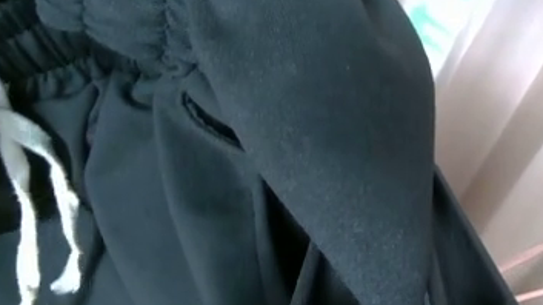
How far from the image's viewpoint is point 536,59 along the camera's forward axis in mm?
584

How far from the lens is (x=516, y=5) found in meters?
0.57

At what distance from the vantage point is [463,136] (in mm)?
688

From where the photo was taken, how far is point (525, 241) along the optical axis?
658 mm

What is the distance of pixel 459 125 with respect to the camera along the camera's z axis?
0.68m

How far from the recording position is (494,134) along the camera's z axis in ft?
2.18

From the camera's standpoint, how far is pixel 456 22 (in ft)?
2.11

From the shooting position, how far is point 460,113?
2.215 ft

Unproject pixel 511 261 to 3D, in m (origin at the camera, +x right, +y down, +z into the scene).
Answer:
(0.358, 0.161, 0.684)

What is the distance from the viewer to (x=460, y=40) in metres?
0.64
